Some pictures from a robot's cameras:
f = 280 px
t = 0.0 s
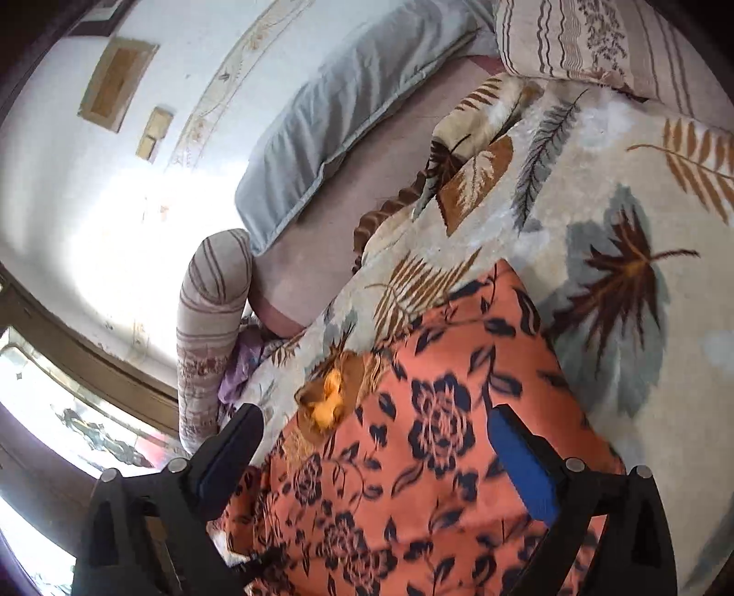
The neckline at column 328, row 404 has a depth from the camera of 34 cm.
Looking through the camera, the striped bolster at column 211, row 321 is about 49 cm away.
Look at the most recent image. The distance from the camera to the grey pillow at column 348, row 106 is 32 cm.
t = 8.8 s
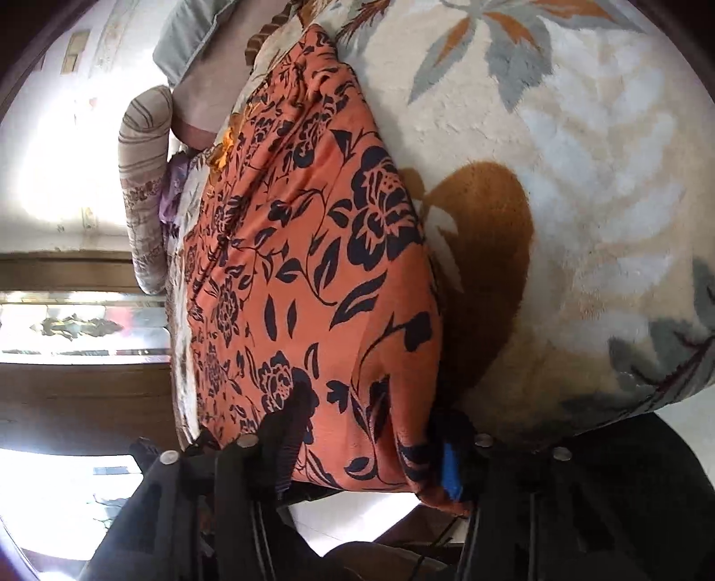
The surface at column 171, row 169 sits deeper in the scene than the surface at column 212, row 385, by 23 cm.
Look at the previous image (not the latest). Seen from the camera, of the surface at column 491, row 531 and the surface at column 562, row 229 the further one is the surface at column 562, row 229.
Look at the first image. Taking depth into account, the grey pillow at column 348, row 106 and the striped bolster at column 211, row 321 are 45 cm apart.
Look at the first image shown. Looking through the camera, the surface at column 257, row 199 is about 39 cm away.
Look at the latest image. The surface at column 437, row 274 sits 11 cm from the camera.
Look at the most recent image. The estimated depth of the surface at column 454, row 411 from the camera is 10 cm.
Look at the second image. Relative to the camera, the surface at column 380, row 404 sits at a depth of 10 cm.
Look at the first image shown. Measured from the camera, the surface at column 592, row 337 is 14 cm away.
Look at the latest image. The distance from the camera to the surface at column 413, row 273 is 10 cm.
